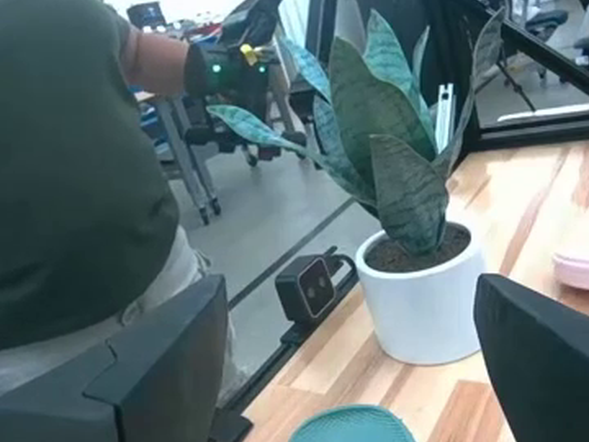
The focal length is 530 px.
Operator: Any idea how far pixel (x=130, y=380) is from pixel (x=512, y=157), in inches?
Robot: 29.0
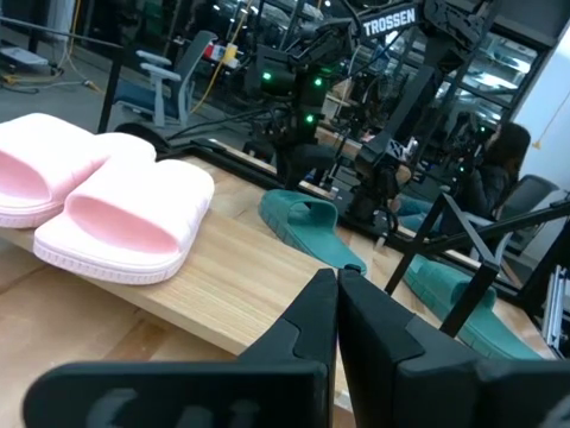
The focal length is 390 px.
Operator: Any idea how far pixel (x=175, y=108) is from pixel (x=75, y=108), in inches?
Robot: 43.3
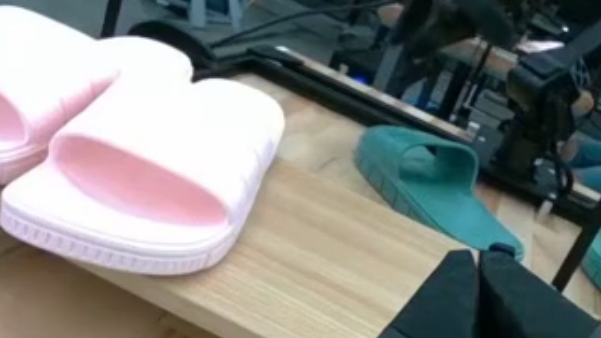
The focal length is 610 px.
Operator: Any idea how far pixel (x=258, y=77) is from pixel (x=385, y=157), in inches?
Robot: 10.3
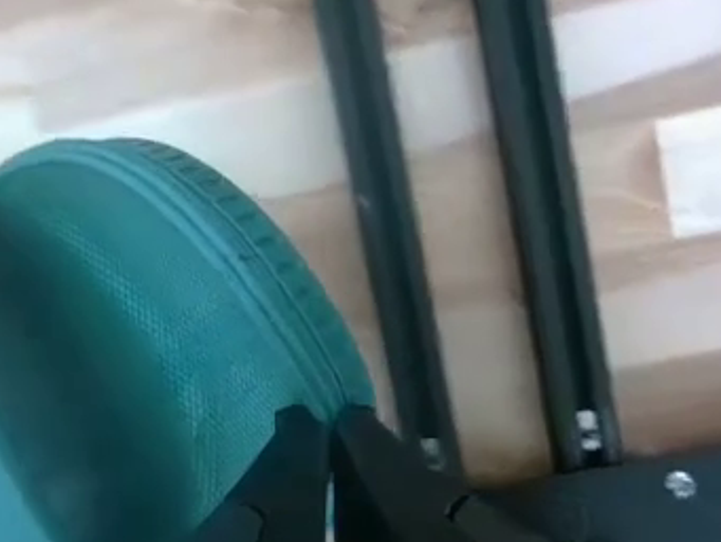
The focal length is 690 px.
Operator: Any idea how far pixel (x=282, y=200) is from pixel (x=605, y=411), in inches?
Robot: 5.6
